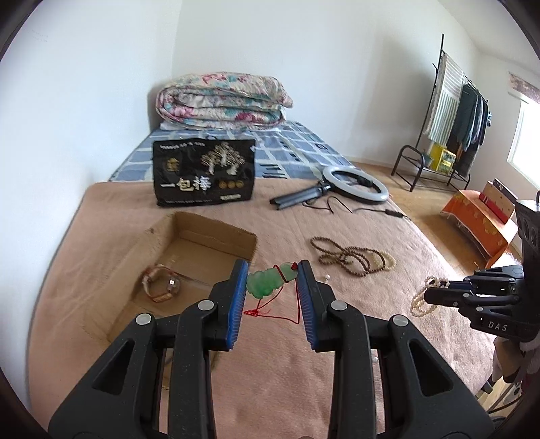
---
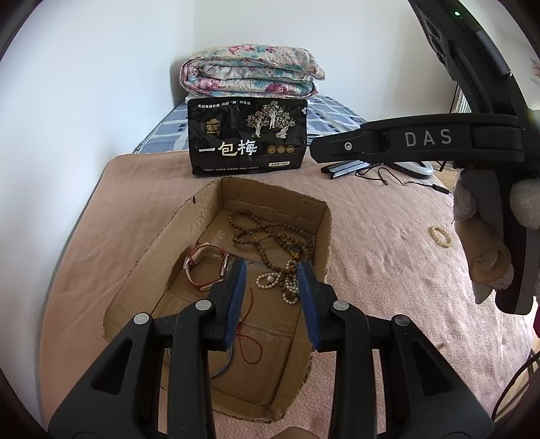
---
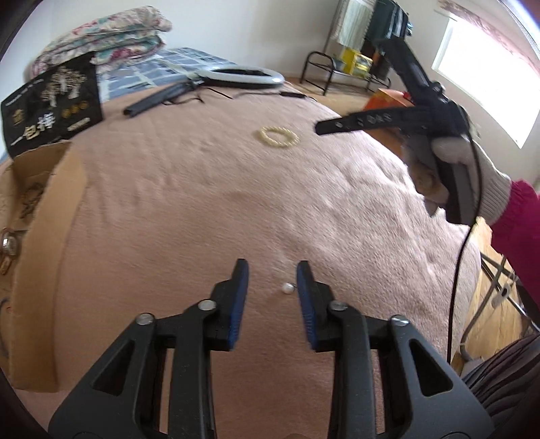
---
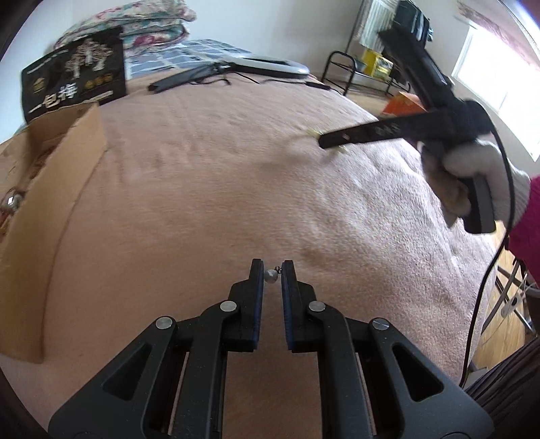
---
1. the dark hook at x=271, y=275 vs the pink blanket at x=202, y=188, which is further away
pink blanket
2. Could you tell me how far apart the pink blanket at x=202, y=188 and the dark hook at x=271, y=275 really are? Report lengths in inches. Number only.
3.9
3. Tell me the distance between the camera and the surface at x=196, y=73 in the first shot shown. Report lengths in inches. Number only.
45.5
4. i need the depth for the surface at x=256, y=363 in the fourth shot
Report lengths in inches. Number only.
3.9
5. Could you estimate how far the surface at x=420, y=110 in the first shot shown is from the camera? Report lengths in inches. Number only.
65.2
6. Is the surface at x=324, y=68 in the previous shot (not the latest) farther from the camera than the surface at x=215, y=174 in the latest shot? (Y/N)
Y
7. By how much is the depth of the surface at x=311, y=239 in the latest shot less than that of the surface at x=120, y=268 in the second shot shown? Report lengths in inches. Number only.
2.3
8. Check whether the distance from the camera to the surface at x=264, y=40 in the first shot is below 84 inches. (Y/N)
Y
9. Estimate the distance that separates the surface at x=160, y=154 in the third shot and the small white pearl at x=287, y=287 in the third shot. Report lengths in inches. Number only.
8.8
